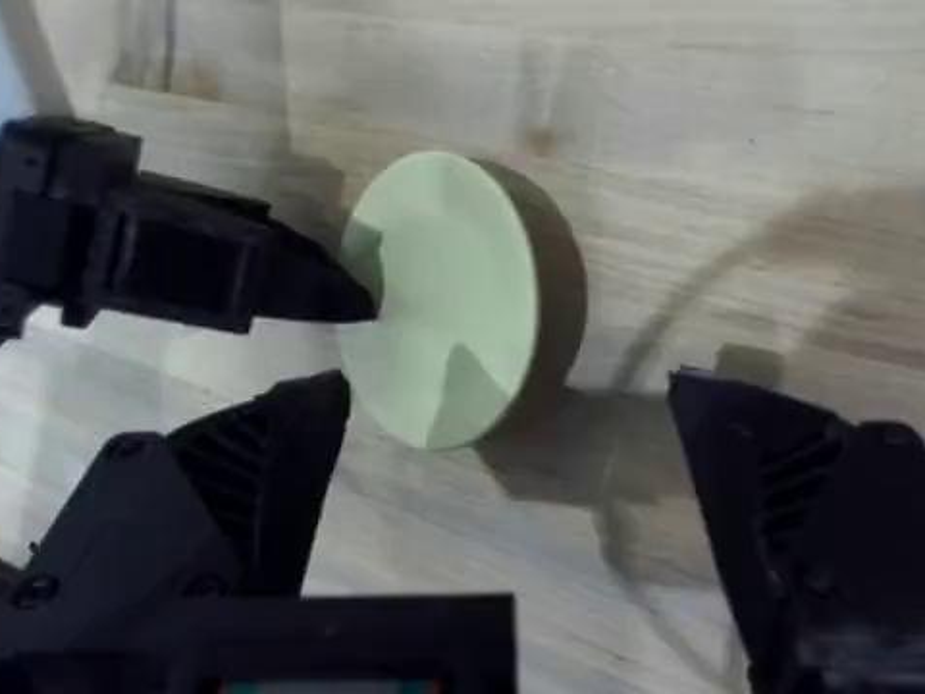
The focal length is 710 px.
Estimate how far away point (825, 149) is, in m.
0.234
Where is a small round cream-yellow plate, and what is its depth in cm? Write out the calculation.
Location: (438, 251)
Endpoints: (439, 153), (439, 448)
Apparent span = 448 − 153 = 295 px
True span ≈ 11.6 cm
Distance = focal length × true span ÷ apparent span = 710 × 11.6 ÷ 295 = 27.9 cm
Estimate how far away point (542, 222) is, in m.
0.275
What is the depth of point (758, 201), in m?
0.244
